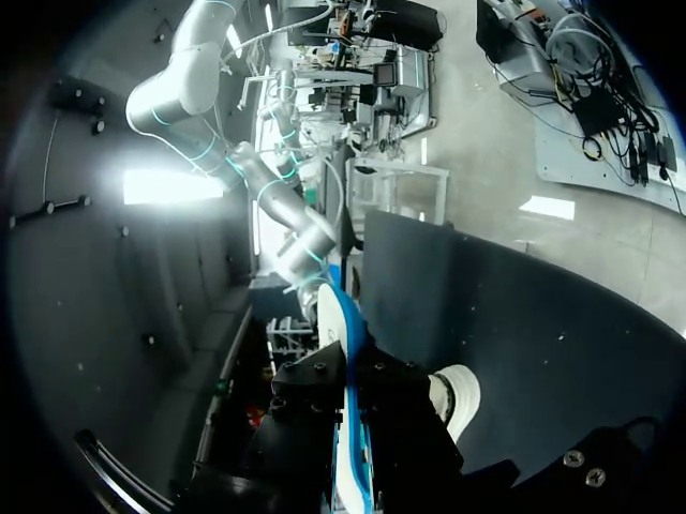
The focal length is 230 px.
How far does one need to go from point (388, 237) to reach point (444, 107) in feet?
4.640

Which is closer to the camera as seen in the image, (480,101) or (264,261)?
(480,101)

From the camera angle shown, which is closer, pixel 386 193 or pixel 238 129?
pixel 386 193

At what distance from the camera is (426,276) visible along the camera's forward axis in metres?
0.362

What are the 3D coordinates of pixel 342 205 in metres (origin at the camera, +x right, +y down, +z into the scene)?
(-0.044, -0.346, 1.311)

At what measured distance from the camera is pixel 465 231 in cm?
125.7

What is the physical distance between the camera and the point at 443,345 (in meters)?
0.302

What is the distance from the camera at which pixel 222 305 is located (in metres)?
4.241

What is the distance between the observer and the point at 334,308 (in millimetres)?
123

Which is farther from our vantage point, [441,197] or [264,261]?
[264,261]

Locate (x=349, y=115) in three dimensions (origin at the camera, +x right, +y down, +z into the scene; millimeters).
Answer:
(1, -2164, 2792)

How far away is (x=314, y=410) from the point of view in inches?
2.63

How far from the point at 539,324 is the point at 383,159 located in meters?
2.820

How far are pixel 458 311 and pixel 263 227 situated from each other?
5.394 metres

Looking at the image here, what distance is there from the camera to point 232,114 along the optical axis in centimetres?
335.0

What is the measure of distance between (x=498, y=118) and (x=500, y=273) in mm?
1162

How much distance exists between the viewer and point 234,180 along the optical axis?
0.548 m
